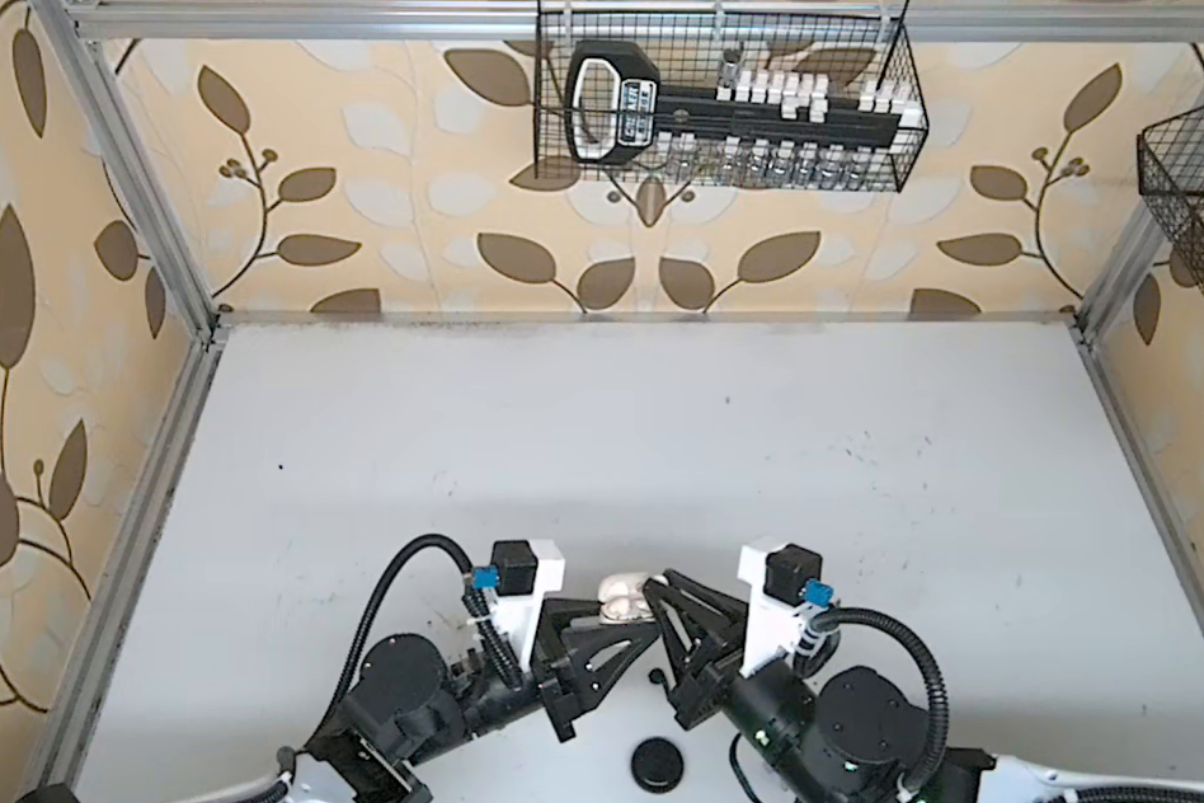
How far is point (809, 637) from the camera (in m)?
0.614
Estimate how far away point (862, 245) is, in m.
1.175
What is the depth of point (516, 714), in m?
0.683
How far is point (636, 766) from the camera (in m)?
0.852
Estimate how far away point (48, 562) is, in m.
0.949
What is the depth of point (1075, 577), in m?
0.990
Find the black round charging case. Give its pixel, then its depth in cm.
(657, 765), 84.8 cm
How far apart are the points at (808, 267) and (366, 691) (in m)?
0.817
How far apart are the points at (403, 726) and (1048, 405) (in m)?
0.887
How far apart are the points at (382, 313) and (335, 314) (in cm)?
6.1
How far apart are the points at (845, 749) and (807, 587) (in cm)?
10.5
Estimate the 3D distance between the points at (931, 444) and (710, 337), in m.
0.307
